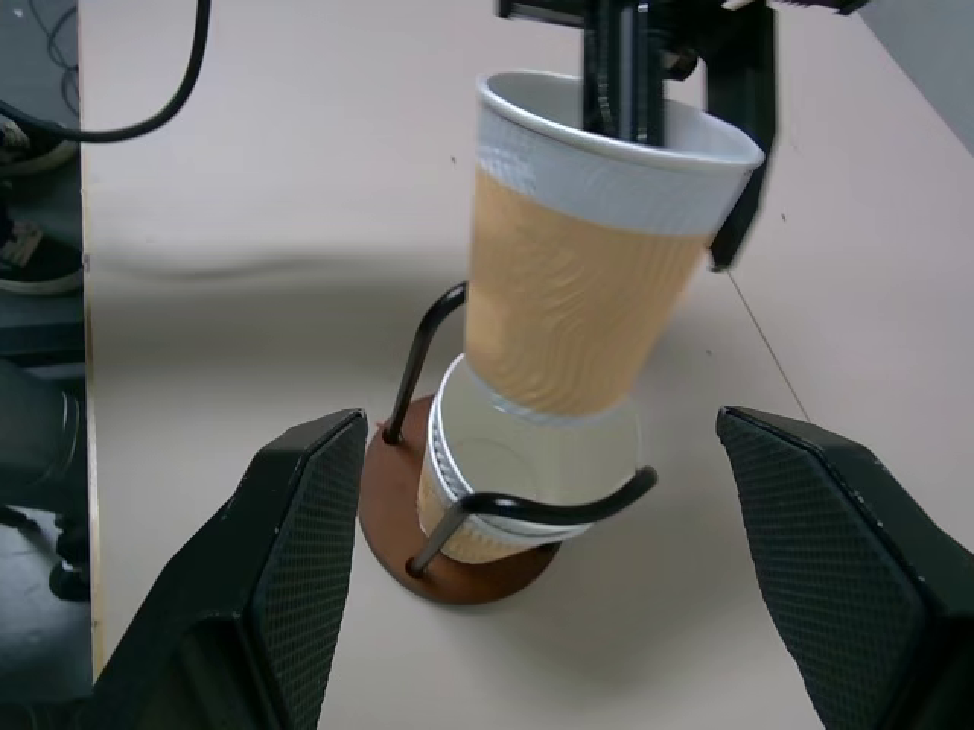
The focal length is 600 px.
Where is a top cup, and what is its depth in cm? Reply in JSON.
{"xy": [597, 227], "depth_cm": 13.7}
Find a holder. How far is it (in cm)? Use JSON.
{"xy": [407, 554], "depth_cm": 27.8}
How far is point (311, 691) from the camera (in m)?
0.07
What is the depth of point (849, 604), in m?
0.07
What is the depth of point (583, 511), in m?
0.17
